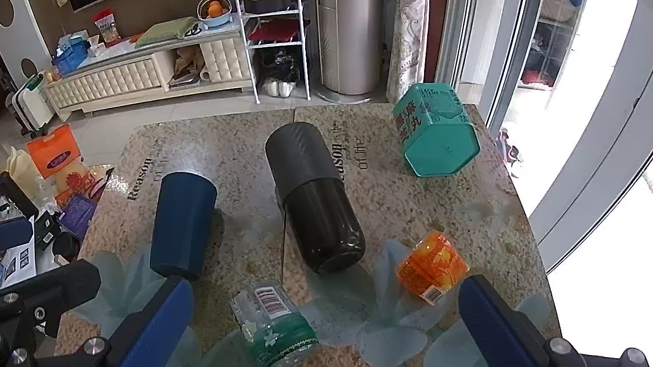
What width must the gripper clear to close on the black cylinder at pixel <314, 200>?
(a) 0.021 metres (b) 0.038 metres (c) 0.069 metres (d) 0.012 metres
c
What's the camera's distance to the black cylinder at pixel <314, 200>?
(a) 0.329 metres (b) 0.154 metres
a
